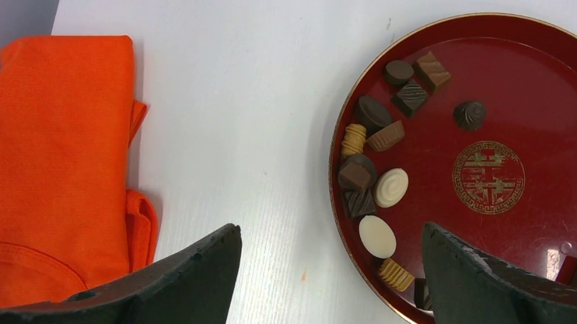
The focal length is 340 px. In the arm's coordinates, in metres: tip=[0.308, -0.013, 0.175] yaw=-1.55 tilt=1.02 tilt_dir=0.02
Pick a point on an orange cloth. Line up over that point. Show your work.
Orange cloth: at (78, 224)
Going straight down, the gripper lands at: (331, 232)
Gap right in the picture ≈ -0.220 m
Gap up in the picture ≈ 0.008 m
Picture right, in the arm's axes = (cos(yaw), sin(yaw)) = (cos(-1.55), sin(-1.55)) = (0.021, -1.000)
Picture up, in the arm's axes = (-sin(yaw), cos(yaw)) = (1.000, 0.021)
Move = gap right × picture right + gap up × picture up = -0.220 × (0.021, -1.000) + 0.008 × (1.000, 0.021) = (0.003, 0.220) m
Target = tip + move = (0.308, -0.013) + (0.003, 0.220) = (0.311, 0.207) m
Length of the move = √(0.003² + 0.220²) = 0.220 m
Lined up before the move (within 0.02 m)? 0.220 ≥ 0.02, so no
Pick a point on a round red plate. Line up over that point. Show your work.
Round red plate: at (570, 130)
Going straight down, the gripper lands at: (331, 232)
Gap right in the picture ≈ 0.233 m
Gap up in the picture ≈ 0.095 m
Picture right, in the arm's axes = (cos(yaw), sin(yaw)) = (cos(-1.55), sin(-1.55)) = (0.021, -1.000)
Picture up, in the arm's axes = (-sin(yaw), cos(yaw)) = (1.000, 0.021)
Move = gap right × picture right + gap up × picture up = 0.233 × (0.021, -1.000) + 0.095 × (1.000, 0.021) = (0.100, -0.231) m
Target = tip + move = (0.308, -0.013) + (0.100, -0.231) = (0.408, -0.244) m
Length of the move = √(0.100² + (-0.231)²) = 0.252 m
Lined up before the move (within 0.02 m)? 0.252 ≥ 0.02, so no
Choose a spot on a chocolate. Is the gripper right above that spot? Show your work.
Chocolate: at (410, 99)
Going straight down, the gripper lands at: (331, 232)
Gap right in the picture ≈ 0.074 m
Gap up in the picture ≈ 0.120 m
Picture right, in the arm's axes = (cos(yaw), sin(yaw)) = (cos(-1.55), sin(-1.55)) = (0.021, -1.000)
Picture up, in the arm's axes = (-sin(yaw), cos(yaw)) = (1.000, 0.021)
Move = gap right × picture right + gap up × picture up = 0.074 × (0.021, -1.000) + 0.120 × (1.000, 0.021) = (0.122, -0.071) m
Target = tip + move = (0.308, -0.013) + (0.122, -0.071) = (0.430, -0.084) m
Length of the move = √(0.122² + (-0.071)²) = 0.141 m
Lined up (within 0.02 m)? 0.141 ≥ 0.02, so no
